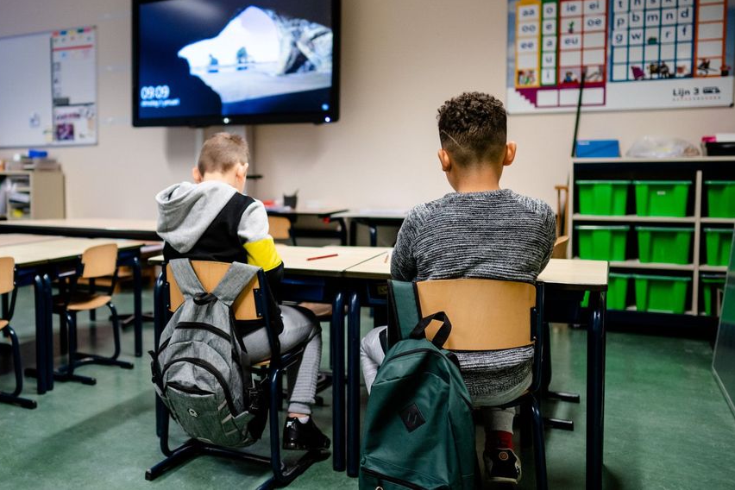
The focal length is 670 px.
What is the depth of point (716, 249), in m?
3.885
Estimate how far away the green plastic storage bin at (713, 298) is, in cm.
392.6
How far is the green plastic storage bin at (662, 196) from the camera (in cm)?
395.5
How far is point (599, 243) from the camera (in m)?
4.090
